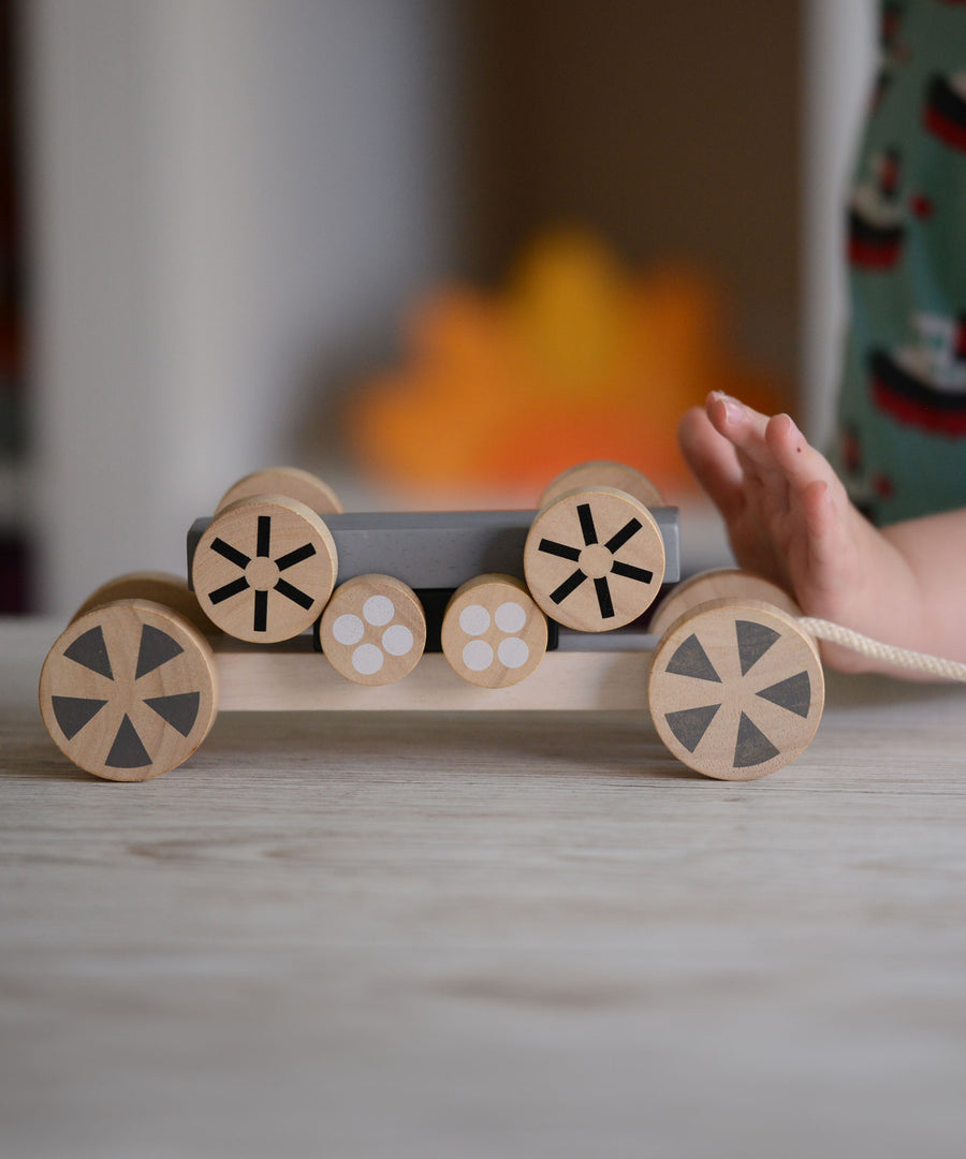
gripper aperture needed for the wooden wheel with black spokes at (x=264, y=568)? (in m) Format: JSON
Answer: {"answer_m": 0.048}
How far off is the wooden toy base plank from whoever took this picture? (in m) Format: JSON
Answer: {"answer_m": 0.593}
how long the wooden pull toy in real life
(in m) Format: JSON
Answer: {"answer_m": 0.296}
